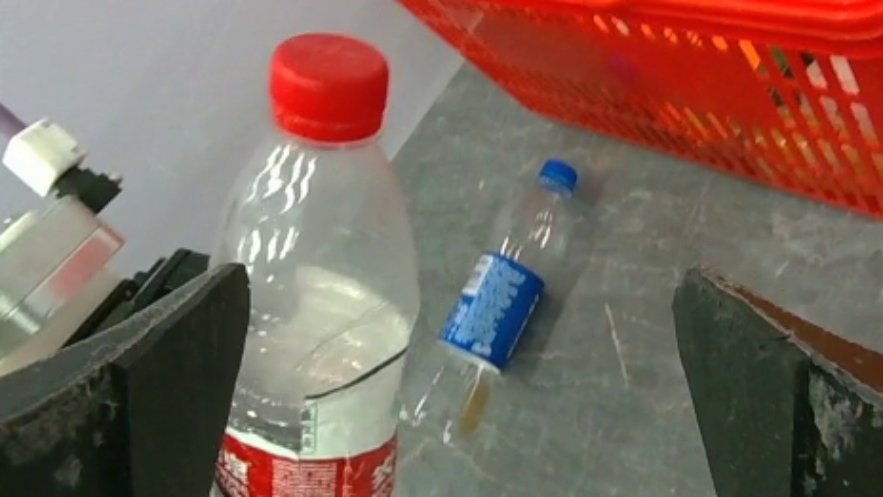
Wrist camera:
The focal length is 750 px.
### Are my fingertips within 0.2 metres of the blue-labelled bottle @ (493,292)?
No.

